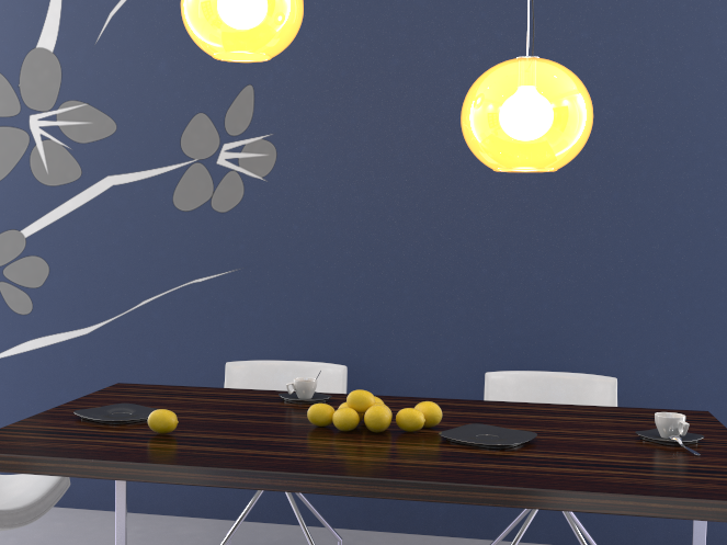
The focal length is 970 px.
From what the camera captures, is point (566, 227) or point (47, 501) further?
point (566, 227)

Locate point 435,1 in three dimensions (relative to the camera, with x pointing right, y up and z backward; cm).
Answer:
(31, 118, -425)

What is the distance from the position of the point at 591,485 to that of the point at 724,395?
7.03ft

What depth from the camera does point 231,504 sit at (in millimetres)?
4484

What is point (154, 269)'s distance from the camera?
4.50 meters

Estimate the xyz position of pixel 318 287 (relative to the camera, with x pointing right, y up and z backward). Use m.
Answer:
(-0.20, -0.07, -4.38)

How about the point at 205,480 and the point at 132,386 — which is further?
the point at 132,386

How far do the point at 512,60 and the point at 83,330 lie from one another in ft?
8.90

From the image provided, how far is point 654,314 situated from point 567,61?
113 cm

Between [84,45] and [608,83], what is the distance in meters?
2.38

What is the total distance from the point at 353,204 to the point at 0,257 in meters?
1.74

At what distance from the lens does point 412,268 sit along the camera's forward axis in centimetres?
431

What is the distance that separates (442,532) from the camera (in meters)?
4.34

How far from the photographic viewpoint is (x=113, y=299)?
14.9 ft

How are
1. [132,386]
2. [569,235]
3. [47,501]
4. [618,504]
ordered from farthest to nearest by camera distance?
[569,235], [132,386], [47,501], [618,504]

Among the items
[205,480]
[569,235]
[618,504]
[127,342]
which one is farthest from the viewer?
[127,342]

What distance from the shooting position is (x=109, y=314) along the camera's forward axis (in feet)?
14.9

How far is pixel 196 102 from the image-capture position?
14.5 feet

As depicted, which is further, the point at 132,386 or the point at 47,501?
the point at 132,386

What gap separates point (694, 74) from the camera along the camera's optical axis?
162 inches

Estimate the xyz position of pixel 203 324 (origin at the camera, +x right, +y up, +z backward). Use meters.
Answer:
(-0.74, -0.24, -4.47)

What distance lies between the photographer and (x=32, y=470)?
238cm

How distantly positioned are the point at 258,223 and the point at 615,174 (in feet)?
5.16
